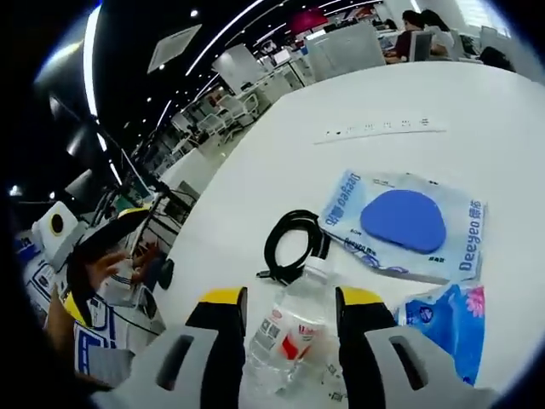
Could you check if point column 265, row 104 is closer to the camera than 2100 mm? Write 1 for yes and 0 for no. 0
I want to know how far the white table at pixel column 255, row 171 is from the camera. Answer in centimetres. 49.8 cm
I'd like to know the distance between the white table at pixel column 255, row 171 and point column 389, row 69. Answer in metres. 0.723 m
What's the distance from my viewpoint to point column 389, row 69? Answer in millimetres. 499 mm
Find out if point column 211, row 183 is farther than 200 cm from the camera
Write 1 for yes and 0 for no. 0
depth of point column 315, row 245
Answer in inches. 9.3 in
